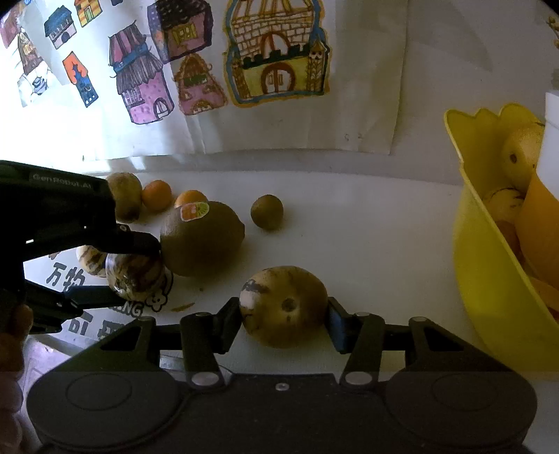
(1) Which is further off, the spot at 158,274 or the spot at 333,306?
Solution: The more distant is the spot at 158,274.
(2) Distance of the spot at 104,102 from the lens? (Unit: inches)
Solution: Close to 8.7 inches.
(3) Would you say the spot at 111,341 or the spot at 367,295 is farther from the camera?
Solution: The spot at 367,295 is further away.
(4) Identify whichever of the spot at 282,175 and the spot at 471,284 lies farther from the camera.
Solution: The spot at 282,175 lies farther out.
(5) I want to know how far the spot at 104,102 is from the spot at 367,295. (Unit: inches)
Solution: Around 13.2 inches.
